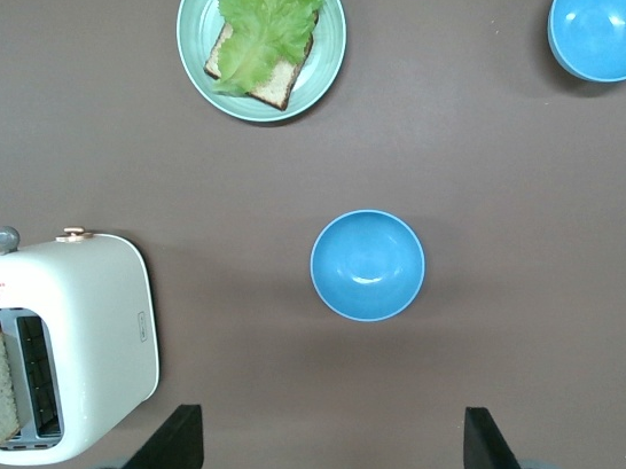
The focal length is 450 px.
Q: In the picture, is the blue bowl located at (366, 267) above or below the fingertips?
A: Above
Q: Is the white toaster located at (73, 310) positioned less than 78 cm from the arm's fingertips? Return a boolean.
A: True
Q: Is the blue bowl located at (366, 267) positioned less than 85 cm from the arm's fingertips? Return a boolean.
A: True
